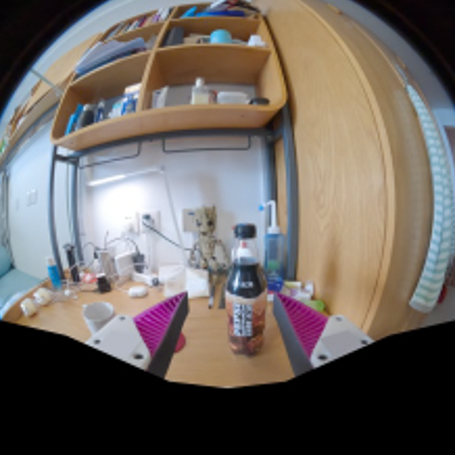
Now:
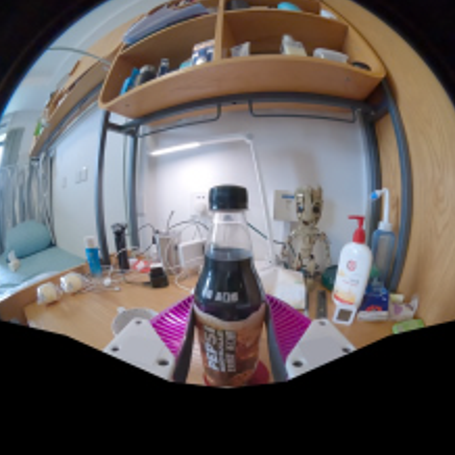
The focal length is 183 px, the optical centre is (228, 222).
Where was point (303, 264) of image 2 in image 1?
[208, 264]
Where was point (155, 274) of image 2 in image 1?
[101, 282]
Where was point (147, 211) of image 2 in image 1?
[87, 232]
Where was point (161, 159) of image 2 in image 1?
[96, 188]
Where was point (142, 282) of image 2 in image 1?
[93, 290]
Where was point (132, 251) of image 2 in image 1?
[80, 266]
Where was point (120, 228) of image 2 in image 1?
[69, 247]
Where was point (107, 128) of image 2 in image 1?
[55, 159]
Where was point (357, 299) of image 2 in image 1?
hidden
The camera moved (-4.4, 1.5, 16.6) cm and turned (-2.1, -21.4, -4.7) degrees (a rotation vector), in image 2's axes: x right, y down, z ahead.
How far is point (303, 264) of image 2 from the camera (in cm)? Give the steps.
Match in image 1: (208, 264)
Lens distortion: too large to triangulate
Estimated depth ~ 42.5 cm
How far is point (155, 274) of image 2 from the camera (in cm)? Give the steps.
Match in image 1: (101, 282)
Lens distortion: too large to triangulate
Estimated depth ~ 44.3 cm
